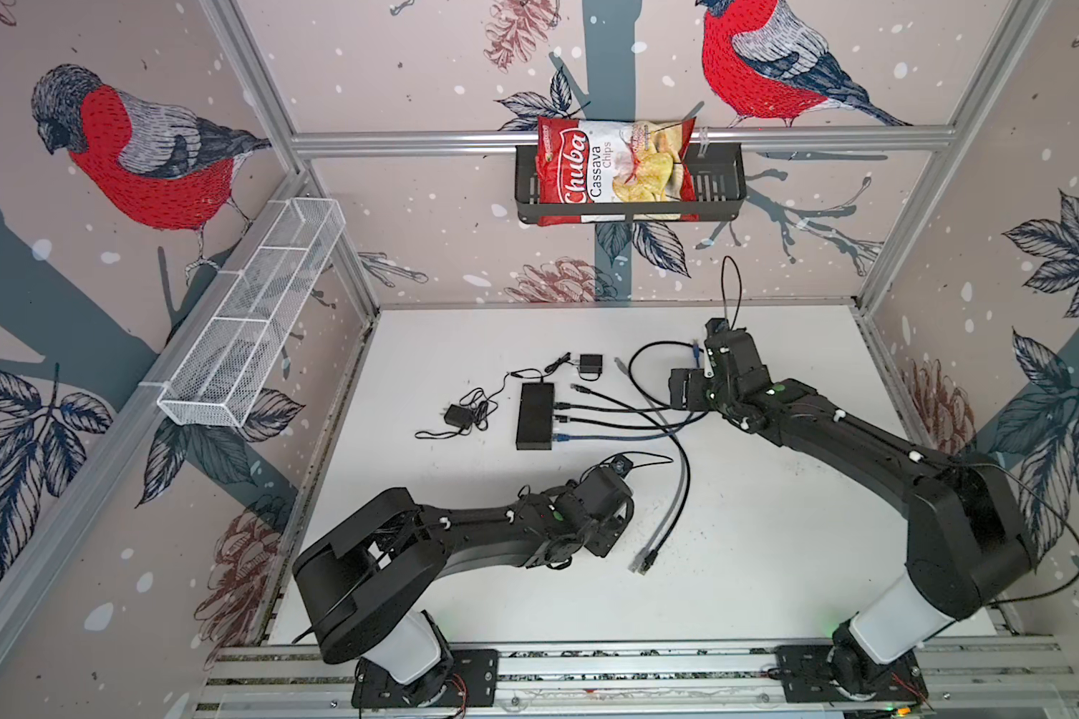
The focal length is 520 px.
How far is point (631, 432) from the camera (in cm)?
102.6
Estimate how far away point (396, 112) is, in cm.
93.8
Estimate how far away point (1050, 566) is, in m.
0.783
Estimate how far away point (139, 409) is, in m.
0.616
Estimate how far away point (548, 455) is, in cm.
99.1
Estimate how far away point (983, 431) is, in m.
0.912
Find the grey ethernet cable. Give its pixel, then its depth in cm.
(635, 557), 85.7 cm
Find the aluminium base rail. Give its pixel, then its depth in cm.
(973, 682), 74.3 cm
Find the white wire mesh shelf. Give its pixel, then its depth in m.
(253, 310), 0.808 m
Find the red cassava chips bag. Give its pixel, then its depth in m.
(576, 160), 0.907 m
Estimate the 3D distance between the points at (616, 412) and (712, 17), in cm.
71.7
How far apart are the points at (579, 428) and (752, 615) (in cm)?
43.7
